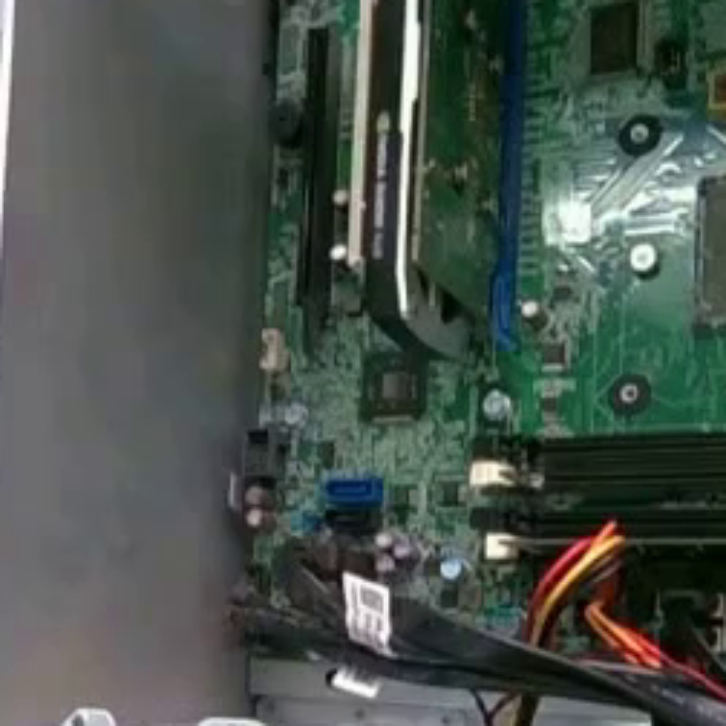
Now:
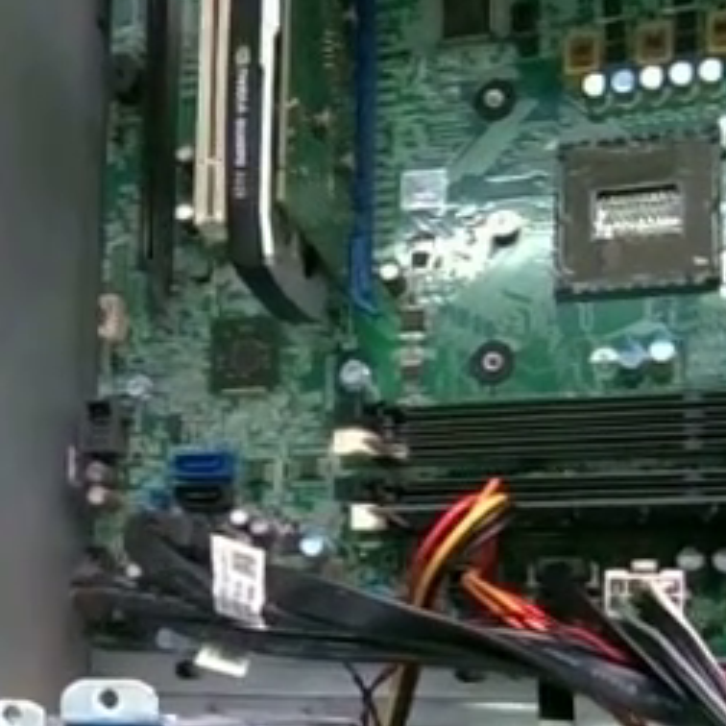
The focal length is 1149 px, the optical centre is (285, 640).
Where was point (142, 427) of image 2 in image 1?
[298, 453]
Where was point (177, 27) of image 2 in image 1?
[336, 72]
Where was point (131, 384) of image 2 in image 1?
[288, 412]
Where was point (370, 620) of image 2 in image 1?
[487, 655]
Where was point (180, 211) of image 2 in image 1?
[335, 251]
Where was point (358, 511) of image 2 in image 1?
[492, 540]
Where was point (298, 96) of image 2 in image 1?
[435, 157]
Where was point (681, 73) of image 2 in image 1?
out of view
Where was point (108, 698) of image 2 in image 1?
out of view
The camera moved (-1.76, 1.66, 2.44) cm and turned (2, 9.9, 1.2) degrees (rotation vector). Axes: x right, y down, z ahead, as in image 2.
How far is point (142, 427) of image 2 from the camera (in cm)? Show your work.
In image 1: (298, 453)
Lens distortion: small
Corrected for the turn = (298, 453) rotated by (-2, -9.9, -1.2) degrees = (95, 494)
Disparity in y = 494 − 427 = 67 px
Pixels from centre = 494 − 640 = -146 px
Depth = (focal length × move down − pixels from centre × move ahead) ÷ disparity = (1149 × 1.66 − (-146) × 2.44) ÷ 67 = (1907.34 − (-356.24)) ÷ 67 = 2263.58 ÷ 67 = 33.8 cm
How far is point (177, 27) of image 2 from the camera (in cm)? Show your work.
In image 1: (336, 72)
Lens distortion: small
Corrected for the turn = (336, 72) rotated by (-2, -9.9, -1.2) degrees = (126, 118)
Disparity in y = 118 − 27 = 91 px
Pixels from centre = 118 − 640 = -522 px
Depth = (focal length × move down − pixels from centre × move ahead) ÷ disparity = (1149 × 1.66 − (-522) × 2.44) ÷ 91 = (1907.34 − (-1273.68)) ÷ 91 = 3181.02 ÷ 91 = 35.0 cm
